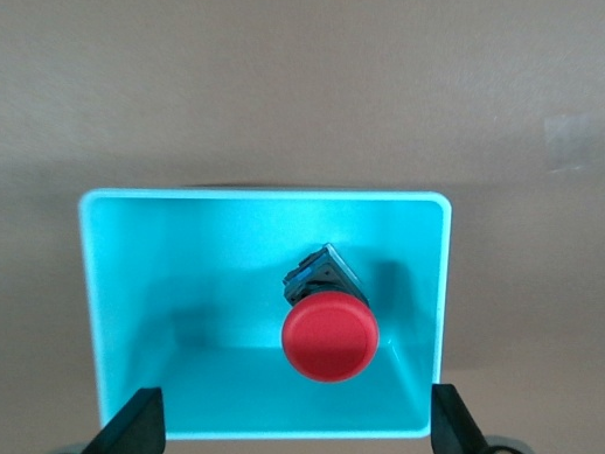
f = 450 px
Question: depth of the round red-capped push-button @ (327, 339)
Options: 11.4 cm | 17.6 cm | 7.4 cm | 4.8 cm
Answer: 17.6 cm

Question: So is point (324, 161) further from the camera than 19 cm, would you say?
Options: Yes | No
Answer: Yes

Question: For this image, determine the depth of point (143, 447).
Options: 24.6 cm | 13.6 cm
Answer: 13.6 cm

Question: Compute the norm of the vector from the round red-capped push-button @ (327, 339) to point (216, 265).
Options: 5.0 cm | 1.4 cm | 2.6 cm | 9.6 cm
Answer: 9.6 cm

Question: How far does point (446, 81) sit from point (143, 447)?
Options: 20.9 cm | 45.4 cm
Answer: 20.9 cm

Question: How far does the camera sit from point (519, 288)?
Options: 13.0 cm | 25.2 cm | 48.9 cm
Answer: 25.2 cm

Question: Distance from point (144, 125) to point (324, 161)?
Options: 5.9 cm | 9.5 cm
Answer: 9.5 cm

